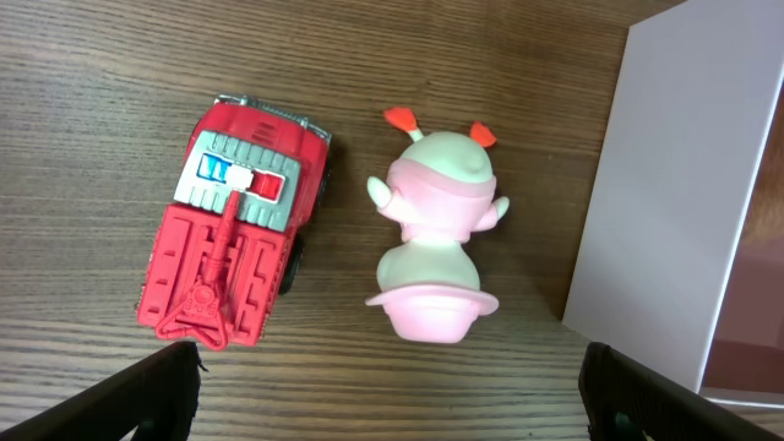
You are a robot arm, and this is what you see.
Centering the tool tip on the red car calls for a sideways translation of 2.3 inches to the left.
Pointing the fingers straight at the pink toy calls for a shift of 0.8 inches to the right and 0.0 inches up.
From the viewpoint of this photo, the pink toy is 7.3 inches away.
